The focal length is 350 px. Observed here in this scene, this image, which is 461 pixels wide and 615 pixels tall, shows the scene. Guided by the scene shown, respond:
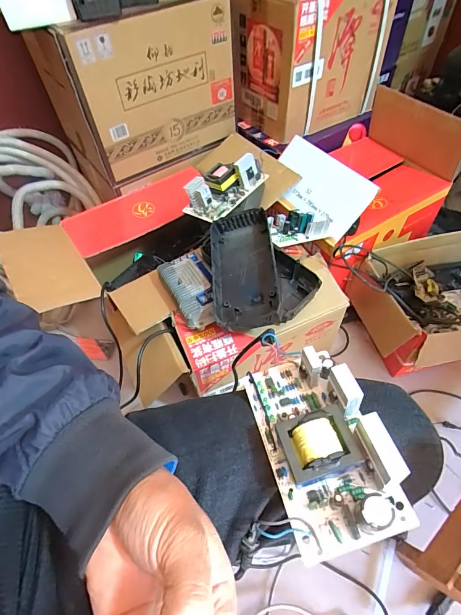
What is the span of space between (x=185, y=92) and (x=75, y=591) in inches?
35.07

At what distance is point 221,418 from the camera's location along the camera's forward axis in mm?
330

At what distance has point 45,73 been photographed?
2.615 ft

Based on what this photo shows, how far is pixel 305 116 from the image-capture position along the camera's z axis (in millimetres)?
877

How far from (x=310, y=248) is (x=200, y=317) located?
34.3 cm

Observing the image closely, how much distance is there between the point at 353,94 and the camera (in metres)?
0.895

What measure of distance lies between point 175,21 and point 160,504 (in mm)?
807

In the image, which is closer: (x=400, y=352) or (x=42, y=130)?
(x=400, y=352)

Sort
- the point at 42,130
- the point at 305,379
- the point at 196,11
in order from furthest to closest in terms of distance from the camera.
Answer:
the point at 42,130 > the point at 196,11 > the point at 305,379

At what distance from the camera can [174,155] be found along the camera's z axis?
0.896m

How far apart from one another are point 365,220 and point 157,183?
51.8 centimetres

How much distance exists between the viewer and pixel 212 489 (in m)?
0.300

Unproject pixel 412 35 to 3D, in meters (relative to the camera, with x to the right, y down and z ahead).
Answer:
(0.623, -0.931, 1.188)

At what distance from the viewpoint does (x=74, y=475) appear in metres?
0.237

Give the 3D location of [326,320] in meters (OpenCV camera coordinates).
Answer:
(0.177, 0.024, 0.648)

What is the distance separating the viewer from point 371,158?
922 millimetres

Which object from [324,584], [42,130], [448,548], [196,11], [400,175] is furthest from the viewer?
[42,130]

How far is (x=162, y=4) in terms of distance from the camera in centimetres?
64.9

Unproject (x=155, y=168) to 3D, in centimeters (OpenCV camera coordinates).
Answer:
(-19.2, -35.4, 88.9)

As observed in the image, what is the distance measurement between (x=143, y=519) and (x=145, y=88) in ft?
2.647

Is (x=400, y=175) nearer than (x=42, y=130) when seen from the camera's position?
Yes

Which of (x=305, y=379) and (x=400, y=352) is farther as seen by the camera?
(x=400, y=352)

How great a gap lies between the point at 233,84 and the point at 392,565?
1.088 meters
